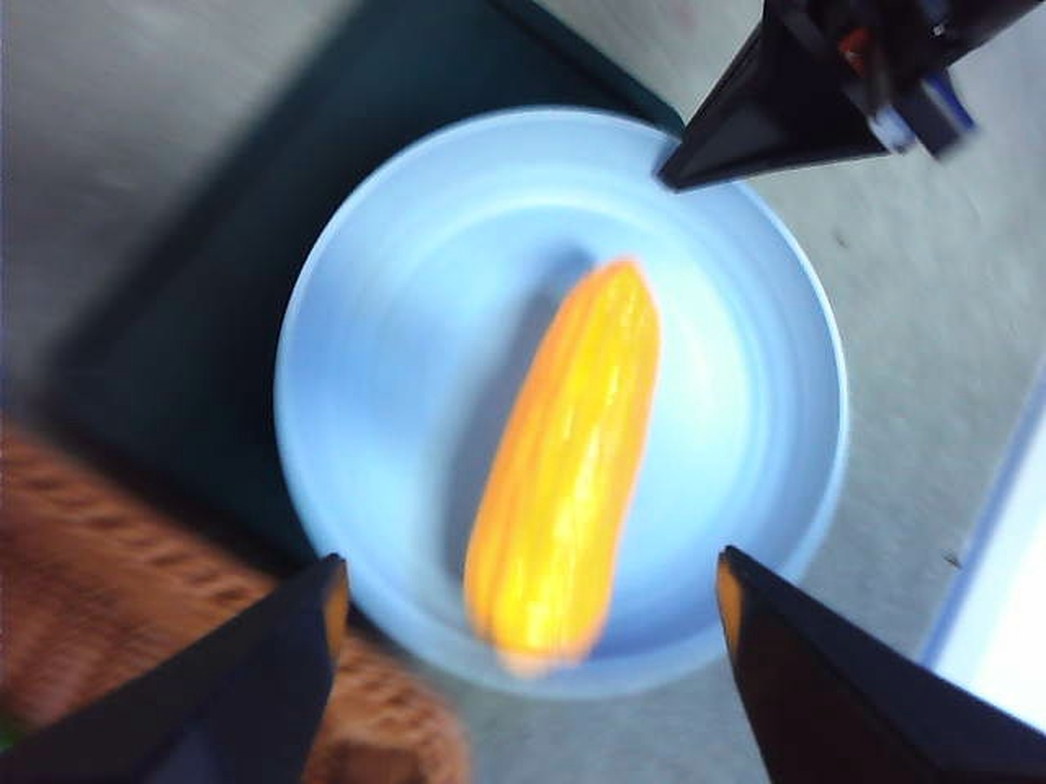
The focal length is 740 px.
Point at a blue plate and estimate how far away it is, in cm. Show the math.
Position in the image: (394, 376)
Edge pixels: (275, 403), (845, 403)
Size in the image = 845 - 275 = 570 px
True size ≈ 20.1 cm
Depth = focal length · true size / size in the image = 740 · 20.1 / 570 = 26.1 cm
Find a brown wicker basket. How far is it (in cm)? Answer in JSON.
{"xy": [98, 556], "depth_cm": 24.5}
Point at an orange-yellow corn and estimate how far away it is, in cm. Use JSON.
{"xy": [564, 466], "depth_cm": 24.2}
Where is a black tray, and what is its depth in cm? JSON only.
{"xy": [244, 244], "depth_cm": 30.9}
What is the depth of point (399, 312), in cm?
28.7
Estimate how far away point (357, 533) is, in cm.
26.1
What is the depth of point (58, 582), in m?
0.276
